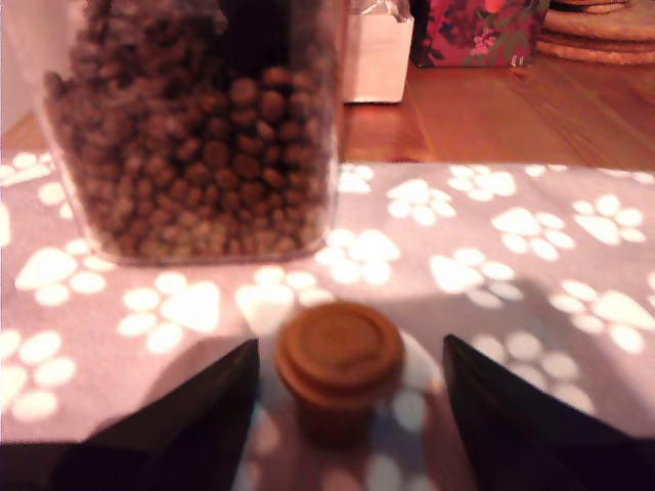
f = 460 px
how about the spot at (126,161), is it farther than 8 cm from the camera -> yep
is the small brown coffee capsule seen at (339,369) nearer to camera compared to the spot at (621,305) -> yep
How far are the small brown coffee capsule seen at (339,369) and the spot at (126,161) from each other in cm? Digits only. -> 9.4
